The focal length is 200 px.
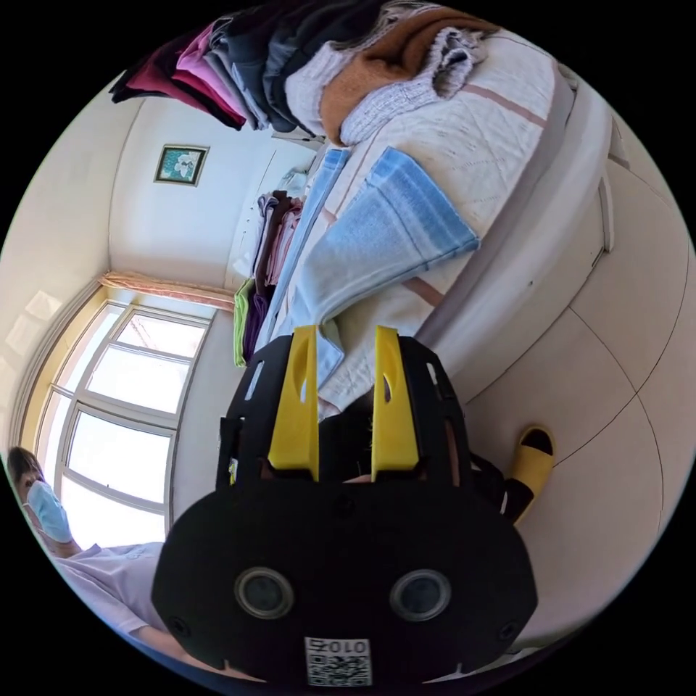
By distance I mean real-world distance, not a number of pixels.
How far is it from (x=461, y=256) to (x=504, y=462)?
0.643 metres

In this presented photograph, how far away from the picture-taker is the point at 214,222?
5.588 feet

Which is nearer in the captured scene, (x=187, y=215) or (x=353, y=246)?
(x=353, y=246)

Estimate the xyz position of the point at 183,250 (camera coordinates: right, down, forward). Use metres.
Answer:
(-1.968, -1.250, 1.755)

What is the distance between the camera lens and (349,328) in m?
0.212

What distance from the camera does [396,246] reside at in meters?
0.144

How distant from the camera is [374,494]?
0.155ft

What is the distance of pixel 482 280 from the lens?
163mm

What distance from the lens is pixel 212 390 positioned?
5.144 feet

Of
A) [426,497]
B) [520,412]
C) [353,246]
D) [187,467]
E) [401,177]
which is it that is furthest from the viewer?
[187,467]

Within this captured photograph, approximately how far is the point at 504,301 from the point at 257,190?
2.473 meters

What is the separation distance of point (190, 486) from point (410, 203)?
181.1 cm

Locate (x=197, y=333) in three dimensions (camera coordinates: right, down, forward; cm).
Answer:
(-184.8, -27.7, 209.1)

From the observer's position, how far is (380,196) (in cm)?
13.8

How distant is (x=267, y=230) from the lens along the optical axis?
53.7 centimetres

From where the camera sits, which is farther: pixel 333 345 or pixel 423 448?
pixel 333 345

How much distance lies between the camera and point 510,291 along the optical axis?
159mm

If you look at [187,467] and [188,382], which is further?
[188,382]

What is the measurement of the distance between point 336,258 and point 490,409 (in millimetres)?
638

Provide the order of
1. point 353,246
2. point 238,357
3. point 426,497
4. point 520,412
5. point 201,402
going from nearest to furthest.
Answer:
point 426,497 → point 353,246 → point 520,412 → point 238,357 → point 201,402

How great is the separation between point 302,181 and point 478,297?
188.5cm

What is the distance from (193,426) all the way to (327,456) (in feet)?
5.534

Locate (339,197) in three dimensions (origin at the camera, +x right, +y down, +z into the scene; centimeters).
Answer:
(-1.3, -22.4, 23.9)
